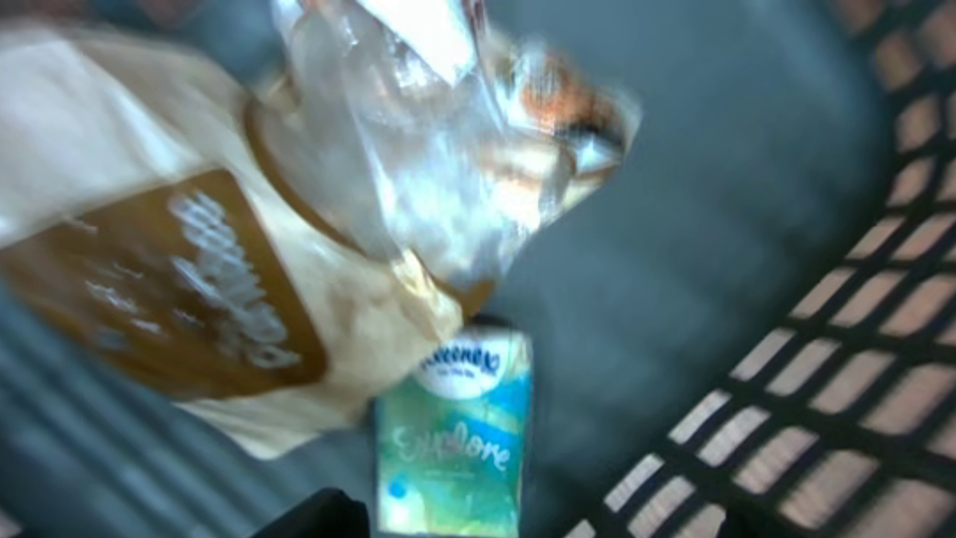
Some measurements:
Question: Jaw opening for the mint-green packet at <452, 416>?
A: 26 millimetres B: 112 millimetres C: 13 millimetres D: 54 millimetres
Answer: D

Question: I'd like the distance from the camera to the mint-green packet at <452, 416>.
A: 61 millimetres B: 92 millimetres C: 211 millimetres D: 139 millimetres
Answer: C

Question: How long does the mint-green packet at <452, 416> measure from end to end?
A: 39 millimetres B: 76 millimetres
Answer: B

